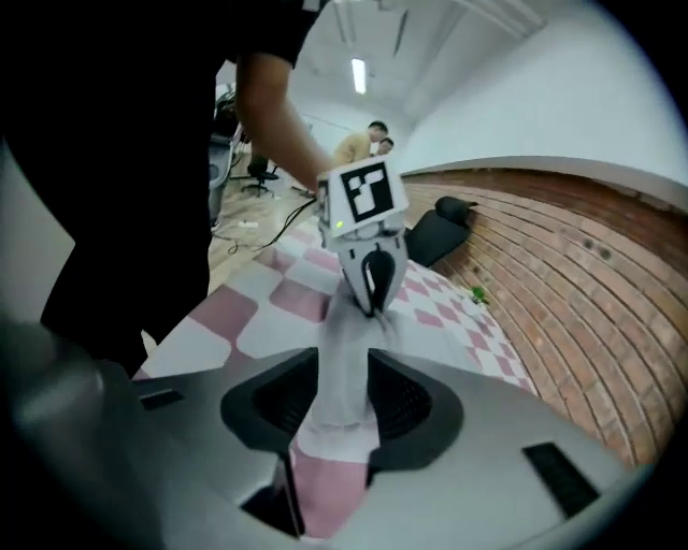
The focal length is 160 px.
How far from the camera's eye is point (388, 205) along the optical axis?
16.0cm

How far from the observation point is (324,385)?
0.145m

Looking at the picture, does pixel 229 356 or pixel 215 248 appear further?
pixel 215 248

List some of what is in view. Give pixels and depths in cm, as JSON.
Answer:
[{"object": "roll", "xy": [341, 364], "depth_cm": 17.1}]

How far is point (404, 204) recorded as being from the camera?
164 millimetres

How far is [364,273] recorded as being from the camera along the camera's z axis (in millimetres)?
212

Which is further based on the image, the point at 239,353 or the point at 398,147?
the point at 398,147

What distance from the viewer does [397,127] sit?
10.699ft

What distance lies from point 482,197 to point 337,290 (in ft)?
3.735

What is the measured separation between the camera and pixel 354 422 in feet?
0.398

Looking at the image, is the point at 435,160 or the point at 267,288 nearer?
the point at 267,288

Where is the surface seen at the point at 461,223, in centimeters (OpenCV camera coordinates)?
(68.5, -28.2, 80.4)

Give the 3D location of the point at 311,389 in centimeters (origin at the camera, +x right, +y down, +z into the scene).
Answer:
(-2.1, 7.6, 9.0)

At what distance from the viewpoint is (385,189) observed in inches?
5.91

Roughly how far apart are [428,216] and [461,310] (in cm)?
90.2

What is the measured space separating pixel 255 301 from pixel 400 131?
16.697 ft

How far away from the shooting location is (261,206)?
252.1 cm

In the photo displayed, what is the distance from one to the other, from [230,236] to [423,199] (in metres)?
2.221
